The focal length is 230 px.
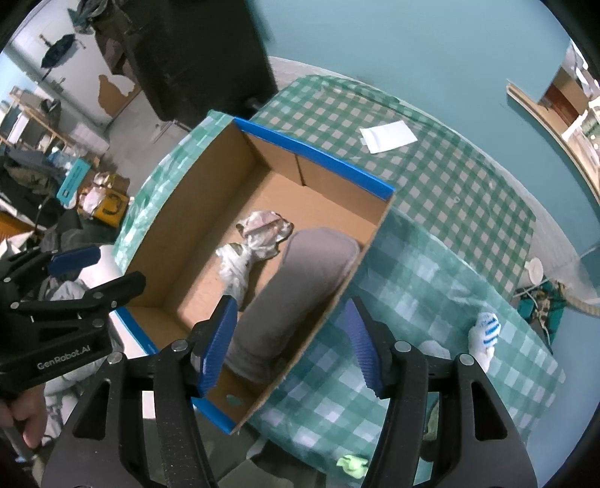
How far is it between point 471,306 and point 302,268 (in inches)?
10.33

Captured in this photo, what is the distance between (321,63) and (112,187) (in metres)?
1.528

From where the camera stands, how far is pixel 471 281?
0.263 meters

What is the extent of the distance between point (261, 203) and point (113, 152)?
2.203 m

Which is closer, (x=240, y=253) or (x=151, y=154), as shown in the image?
(x=240, y=253)

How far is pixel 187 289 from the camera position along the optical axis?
0.336 m

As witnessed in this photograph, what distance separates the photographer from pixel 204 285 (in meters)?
0.334

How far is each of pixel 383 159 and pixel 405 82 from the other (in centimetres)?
31.5

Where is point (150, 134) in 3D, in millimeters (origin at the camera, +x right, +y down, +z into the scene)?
(-1143, -889, 1493)

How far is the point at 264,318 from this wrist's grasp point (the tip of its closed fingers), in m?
0.111

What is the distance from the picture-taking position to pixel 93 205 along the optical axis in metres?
1.074

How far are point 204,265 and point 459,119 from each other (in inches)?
34.60

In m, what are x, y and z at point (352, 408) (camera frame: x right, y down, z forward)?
(0.086, 0.230, 0.253)

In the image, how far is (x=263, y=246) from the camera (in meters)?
0.311

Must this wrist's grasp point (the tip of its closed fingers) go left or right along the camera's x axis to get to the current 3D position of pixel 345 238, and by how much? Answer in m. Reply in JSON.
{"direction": "right", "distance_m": 0.060}

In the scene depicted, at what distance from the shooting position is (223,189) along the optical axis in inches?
13.16

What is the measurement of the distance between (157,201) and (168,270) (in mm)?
161

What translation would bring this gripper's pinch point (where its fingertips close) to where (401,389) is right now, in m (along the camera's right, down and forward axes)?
(0.033, 0.009, -0.074)

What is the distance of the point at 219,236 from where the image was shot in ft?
1.147

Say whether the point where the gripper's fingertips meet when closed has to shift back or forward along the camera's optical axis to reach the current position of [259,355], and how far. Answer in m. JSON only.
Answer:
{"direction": "forward", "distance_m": 0.098}

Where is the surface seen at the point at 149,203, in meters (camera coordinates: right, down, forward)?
(-0.279, -0.078, 0.392)

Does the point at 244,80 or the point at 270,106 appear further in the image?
the point at 244,80

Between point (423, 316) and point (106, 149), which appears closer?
point (423, 316)

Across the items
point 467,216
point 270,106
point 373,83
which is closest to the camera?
point 467,216

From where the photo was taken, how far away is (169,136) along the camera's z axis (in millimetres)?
1429

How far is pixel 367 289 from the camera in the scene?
293 mm

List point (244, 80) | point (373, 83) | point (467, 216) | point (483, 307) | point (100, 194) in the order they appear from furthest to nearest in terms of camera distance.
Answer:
point (100, 194) > point (244, 80) > point (373, 83) > point (467, 216) > point (483, 307)
